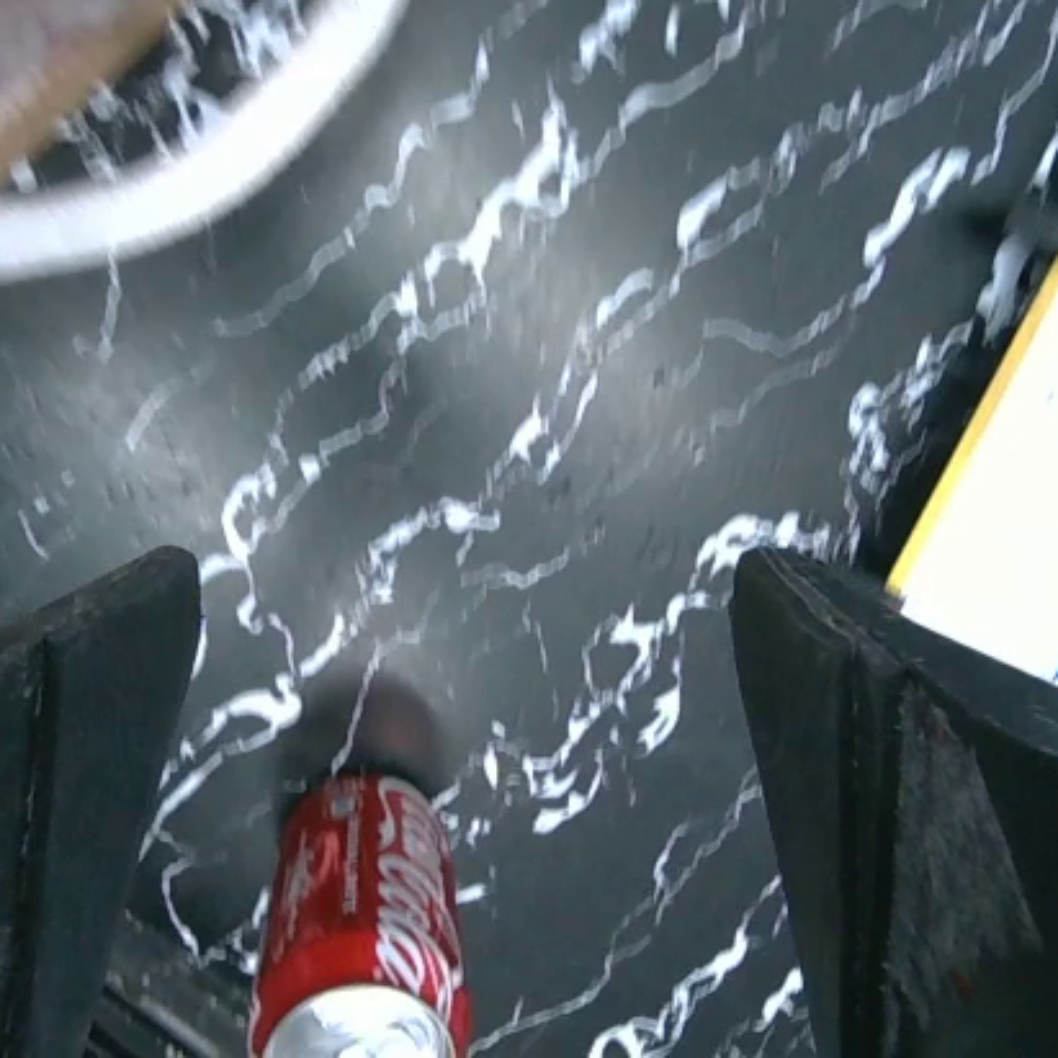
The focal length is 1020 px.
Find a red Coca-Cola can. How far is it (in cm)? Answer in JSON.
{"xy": [361, 948], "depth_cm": 28.7}
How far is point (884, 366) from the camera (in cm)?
38.9
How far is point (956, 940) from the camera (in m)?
0.082
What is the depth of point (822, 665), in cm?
11.2
